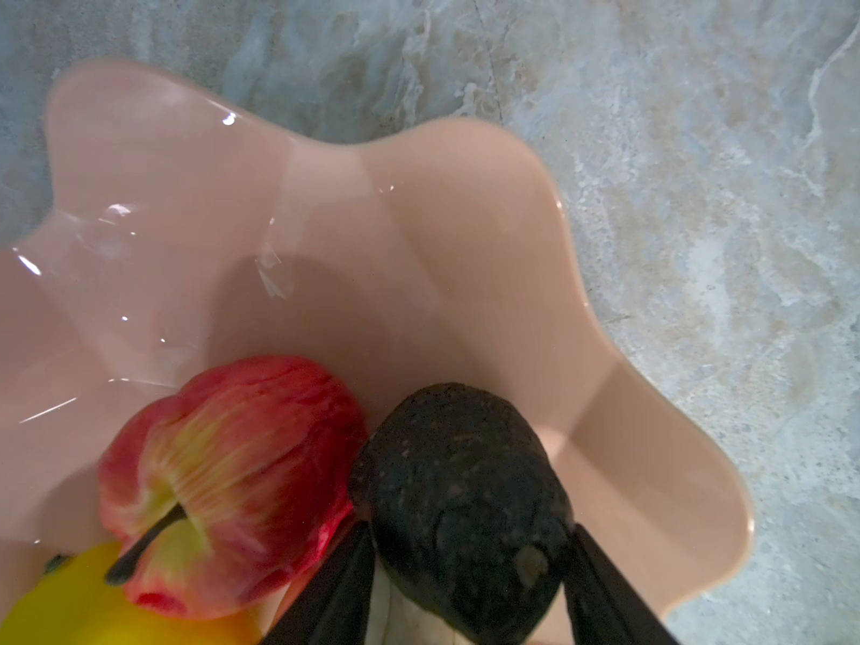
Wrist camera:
If you push the red apple sideways from its right side, as seen from the camera, does it move away from the gripper or toward the gripper? Away from the gripper.
Printed on a clear overhead transparency and flipped over, which side of the red apple would the dark avocado show up on, right or left? Left.
